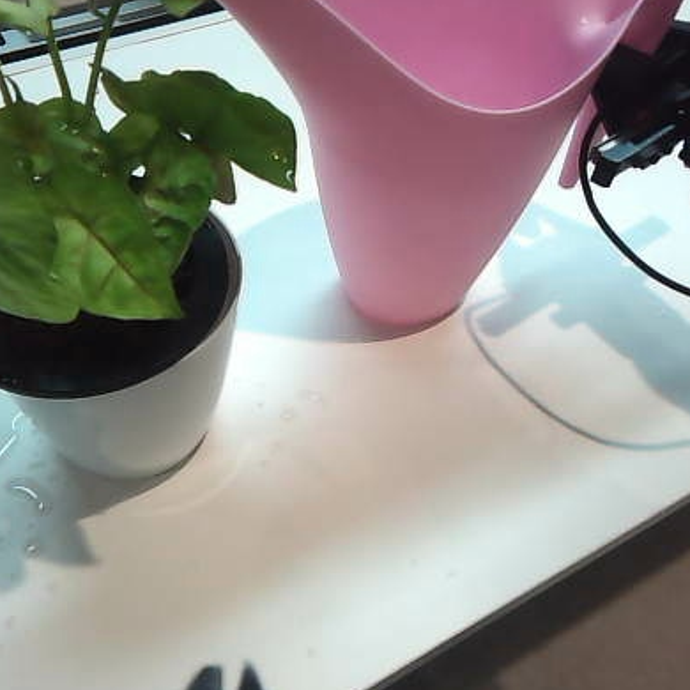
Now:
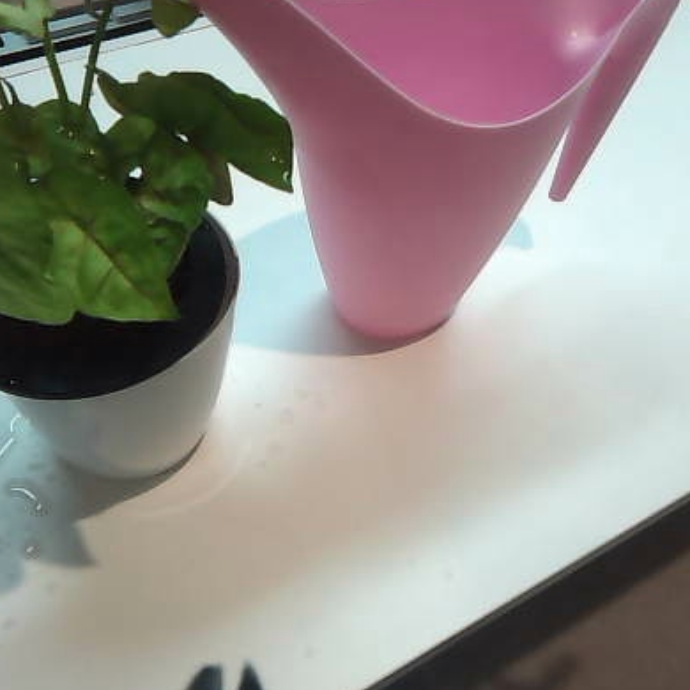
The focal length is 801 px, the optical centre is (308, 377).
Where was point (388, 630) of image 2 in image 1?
[390, 630]
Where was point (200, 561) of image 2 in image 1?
[202, 561]
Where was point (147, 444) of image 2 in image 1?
[149, 444]
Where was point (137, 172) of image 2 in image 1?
[140, 170]
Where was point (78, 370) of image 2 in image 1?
[80, 369]
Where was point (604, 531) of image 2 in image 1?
[606, 531]
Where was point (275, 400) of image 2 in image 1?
[276, 399]
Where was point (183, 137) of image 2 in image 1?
[186, 135]
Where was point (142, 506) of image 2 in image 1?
[144, 506]
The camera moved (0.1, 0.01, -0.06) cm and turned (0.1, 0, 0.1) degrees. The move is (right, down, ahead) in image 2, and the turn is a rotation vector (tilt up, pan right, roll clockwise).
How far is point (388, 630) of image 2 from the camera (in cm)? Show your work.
Match in image 1: (390, 630)
Lens distortion: small
Without the rotation = (390, 630) rotated by (-0.1, 0, -0.1) degrees = (390, 631)
Parallax in x = 390 - 388 = 2 px, too small to triangulate
Estimated depth ≈ 41.8 cm
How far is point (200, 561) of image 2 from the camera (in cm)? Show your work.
Match in image 1: (202, 561)
Lens distortion: small
Without the rotation = (202, 561) rotated by (-0.1, 0, -0.1) degrees = (202, 563)
Parallax in x = 202 - 200 = 2 px, too small to triangulate
Estimated depth ≈ 43.4 cm
